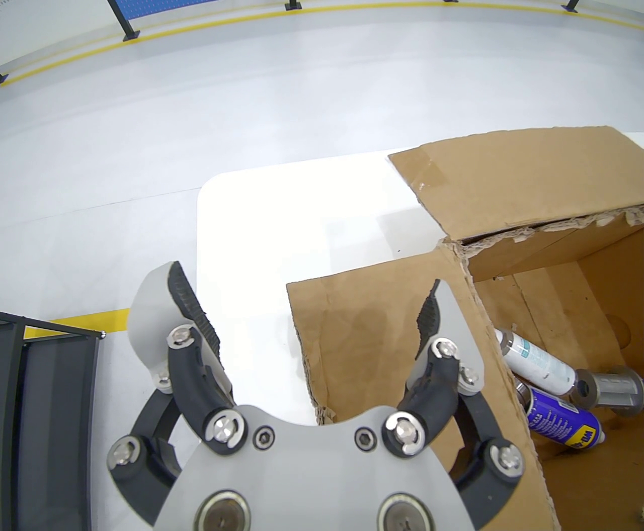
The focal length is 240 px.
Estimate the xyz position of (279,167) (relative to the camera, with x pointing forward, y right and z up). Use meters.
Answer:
(0.395, -0.054, 0.168)

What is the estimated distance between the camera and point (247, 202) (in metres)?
0.372

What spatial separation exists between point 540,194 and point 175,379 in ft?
0.883

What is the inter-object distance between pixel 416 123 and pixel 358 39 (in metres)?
0.954

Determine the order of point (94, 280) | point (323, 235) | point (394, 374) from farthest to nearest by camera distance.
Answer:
point (94, 280), point (323, 235), point (394, 374)

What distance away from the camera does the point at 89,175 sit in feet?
4.296

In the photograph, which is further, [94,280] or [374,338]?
[94,280]

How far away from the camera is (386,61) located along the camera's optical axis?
62.35 inches

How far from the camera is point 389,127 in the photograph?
1.360m

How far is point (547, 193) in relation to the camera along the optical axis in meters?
0.183

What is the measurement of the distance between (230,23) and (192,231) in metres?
1.950

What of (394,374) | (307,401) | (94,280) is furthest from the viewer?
(94,280)

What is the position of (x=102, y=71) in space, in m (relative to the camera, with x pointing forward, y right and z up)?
(1.670, -1.609, 1.525)

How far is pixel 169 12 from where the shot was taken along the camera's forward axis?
1.807 meters

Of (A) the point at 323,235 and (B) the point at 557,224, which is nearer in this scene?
(B) the point at 557,224

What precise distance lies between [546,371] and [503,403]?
189 millimetres

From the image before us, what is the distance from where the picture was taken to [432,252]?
16.1 cm

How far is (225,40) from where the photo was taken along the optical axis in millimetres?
1738

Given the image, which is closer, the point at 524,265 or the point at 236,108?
the point at 524,265

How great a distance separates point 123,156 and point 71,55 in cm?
157.8

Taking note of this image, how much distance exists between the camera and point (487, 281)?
317mm

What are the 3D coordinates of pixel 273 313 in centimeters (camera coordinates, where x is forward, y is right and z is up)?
(31.2, -4.9, -5.6)

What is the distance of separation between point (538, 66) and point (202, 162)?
243.9cm
